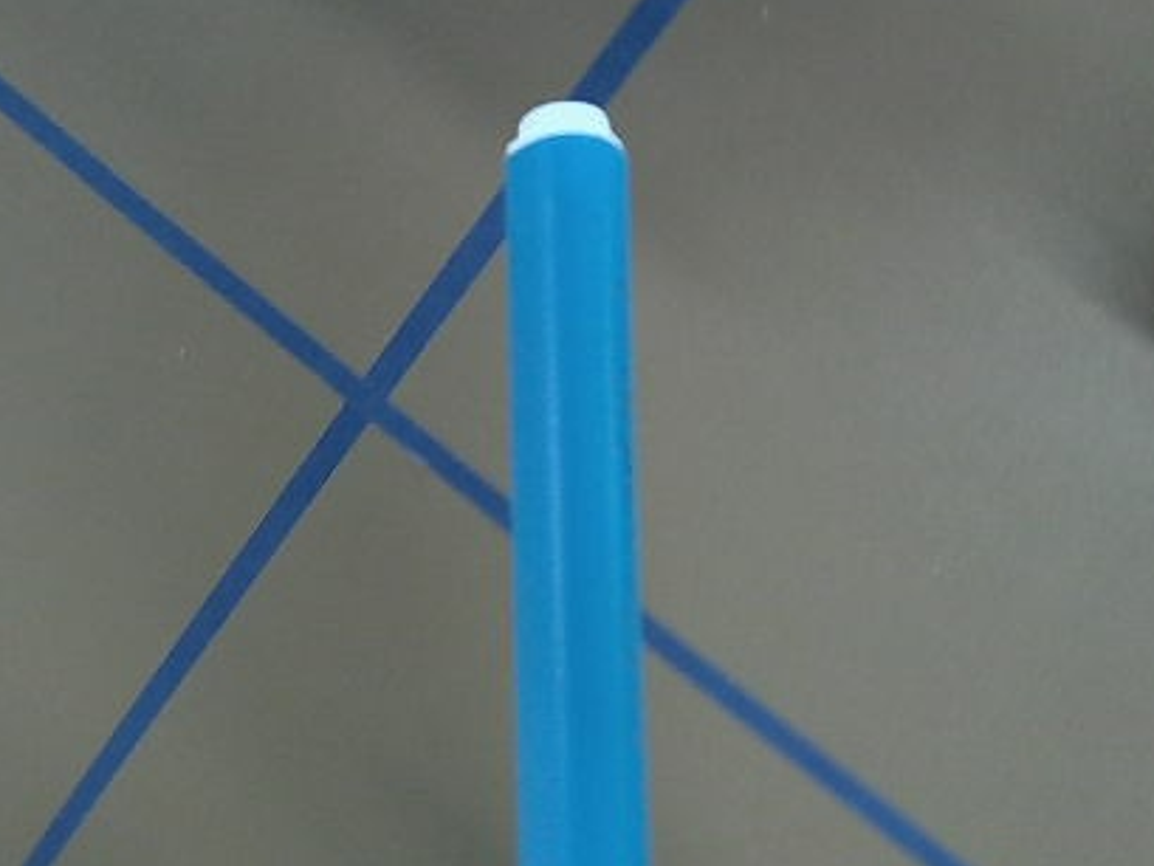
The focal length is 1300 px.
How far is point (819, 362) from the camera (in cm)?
35.8
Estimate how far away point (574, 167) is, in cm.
14.6
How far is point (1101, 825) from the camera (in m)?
0.374
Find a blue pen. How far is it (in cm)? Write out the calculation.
Pixel: (582, 827)
Opposite edges: (516, 602), (637, 598)
Apparent size = √((637 − 516)² + (602 − 598)²) = 121 px
Physical size ≈ 1.3 cm
Depth = focal length × physical size / apparent size = 1300 × 1.3 / 121 = 14.0 cm
